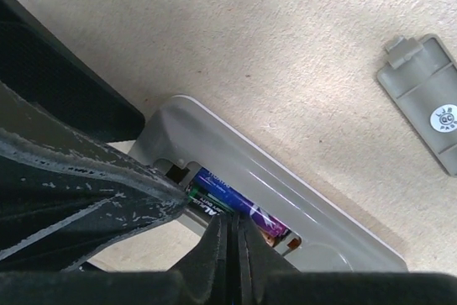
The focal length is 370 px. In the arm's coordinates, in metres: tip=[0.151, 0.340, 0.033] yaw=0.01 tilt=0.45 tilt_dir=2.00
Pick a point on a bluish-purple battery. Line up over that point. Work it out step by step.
Bluish-purple battery: at (208, 181)
Going straight down, the gripper lands at: (243, 190)
Gap right in the image ≈ -0.010 m
Gap up in the image ≈ 0.015 m
Image right, in the arm's axes = (cos(yaw), sin(yaw)) = (cos(0.01), sin(0.01)) = (1.000, 0.010)
Image up, in the arm's axes = (-sin(yaw), cos(yaw)) = (-0.010, 1.000)
Move = gap right × image right + gap up × image up = -0.010 × (1.000, 0.010) + 0.015 × (-0.010, 1.000) = (-0.010, 0.015) m
Target = tip + move = (0.151, 0.340) + (-0.010, 0.015) = (0.141, 0.355) m
Length of the move = √((-0.010)² + 0.015²) = 0.018 m
Lined up before moving (within 0.02 m)? 0.018 < 0.02, so yes
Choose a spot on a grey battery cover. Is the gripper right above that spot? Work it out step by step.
Grey battery cover: at (426, 84)
Going straight down, the gripper lands at: (243, 190)
Gap right in the image ≈ 0.069 m
Gap up in the image ≈ 0.053 m
Image right, in the arm's axes = (cos(yaw), sin(yaw)) = (cos(0.01), sin(0.01)) = (1.000, 0.010)
Image up, in the arm's axes = (-sin(yaw), cos(yaw)) = (-0.010, 1.000)
Move = gap right × image right + gap up × image up = 0.069 × (1.000, 0.010) + 0.053 × (-0.010, 1.000) = (0.068, 0.054) m
Target = tip + move = (0.151, 0.340) + (0.068, 0.054) = (0.219, 0.394) m
Length of the move = √(0.068² + 0.054²) = 0.087 m
Lined up (within 0.02 m)? 0.087 ≥ 0.02, so no
